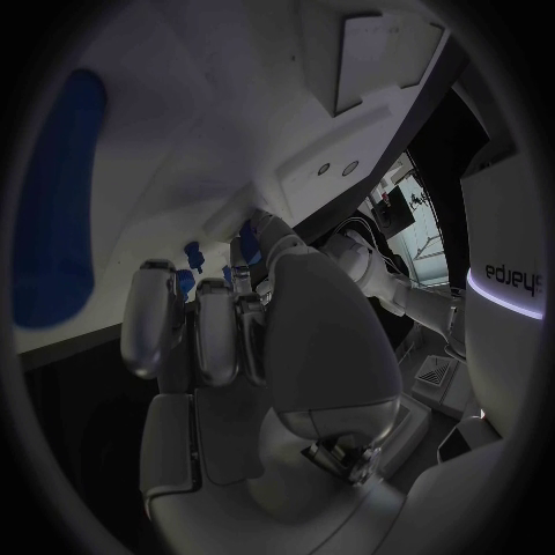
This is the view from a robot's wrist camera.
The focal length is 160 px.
1. Find the distance between the spot at (244, 183) and the camera. Measure in cm. Round it.
10 cm
2. Is the spot at (177, 201) out past 15 cm from the camera?
no
3. Depth estimate for the spot at (250, 187), please. Measure in cm. Round it.
10 cm
4. Give the depth of the spot at (237, 194) relative to the camera. Measure in cm. Round it.
10 cm
5. Compute the depth of the spot at (226, 260) in camera coordinates. Measure in cm. Round it.
21 cm
6. Can you tell if the spot at (367, 139) is more than 20 cm away from the camera?
no
7. What depth would a depth sensor at the camera report for the spot at (182, 219)? Measure in cm. Round it.
9 cm
